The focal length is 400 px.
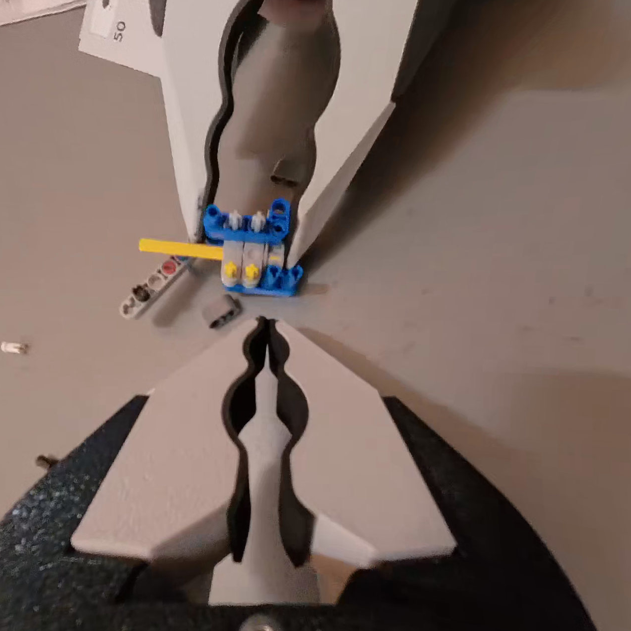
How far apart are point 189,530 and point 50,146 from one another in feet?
0.80

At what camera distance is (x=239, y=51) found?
0.22 metres

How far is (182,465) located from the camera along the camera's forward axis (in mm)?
73

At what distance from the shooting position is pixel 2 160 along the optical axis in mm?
223

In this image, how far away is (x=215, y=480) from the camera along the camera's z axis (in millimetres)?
71

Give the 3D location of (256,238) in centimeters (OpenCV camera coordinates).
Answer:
(-2.4, -2.7, 15.4)

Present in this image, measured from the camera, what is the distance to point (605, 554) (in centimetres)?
13.2

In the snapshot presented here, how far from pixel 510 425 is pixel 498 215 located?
82mm

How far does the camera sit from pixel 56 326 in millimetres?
184

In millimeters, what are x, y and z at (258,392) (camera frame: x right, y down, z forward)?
(-25, 33, 162)

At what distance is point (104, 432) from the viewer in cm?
7.8

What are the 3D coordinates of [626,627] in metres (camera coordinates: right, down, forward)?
(0.094, 0.097, 0.125)

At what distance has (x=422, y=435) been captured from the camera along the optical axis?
0.09 meters

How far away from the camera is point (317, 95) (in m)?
0.21
